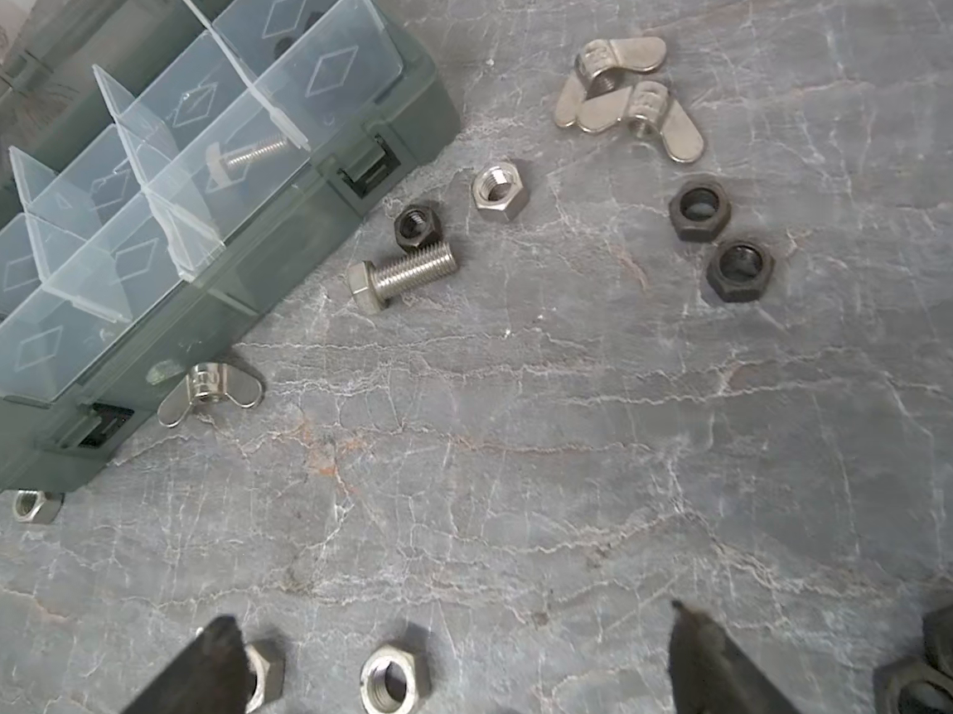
Which way should the organizer box at pixel x=258, y=254 slide to reach the farther side edge of the photo, left or right? Answer: right
From the middle of the image, which direction, right or left, should a sideways sweep go so that it meets the organizer box at pixel x=258, y=254 on its way to the border? Answer: left
